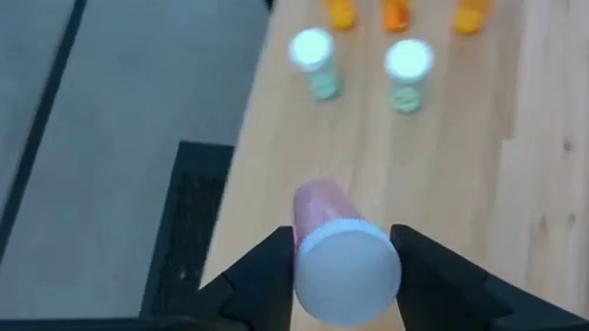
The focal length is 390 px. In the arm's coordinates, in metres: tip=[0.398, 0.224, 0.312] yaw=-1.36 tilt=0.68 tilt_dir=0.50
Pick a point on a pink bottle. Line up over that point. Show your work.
Pink bottle: pixel (339, 256)
Spot straight below the gripper: (342, 244)
Gap right in the picture ≈ 0.002 m
Gap up in the picture ≈ -0.006 m
Picture right, in the arm's axes = (cos(yaw), sin(yaw)) = (cos(-1.36), sin(-1.36)) = (0.209, -0.978)
Picture up, in the arm's axes = (-sin(yaw), cos(yaw)) = (0.978, 0.209)
Move = gap right × picture right + gap up × picture up = 0.002 × (0.209, -0.978) + (-0.006) × (0.978, 0.209) = (-0.005, -0.003) m
Target = tip + move = (0.398, 0.224) + (-0.005, -0.003) = (0.393, 0.221) m
Length of the move = √((-0.005)² + (-0.003)²) = 0.006 m
Lined up to begin with (within 0.02 m)? 0.006 < 0.02, so yes
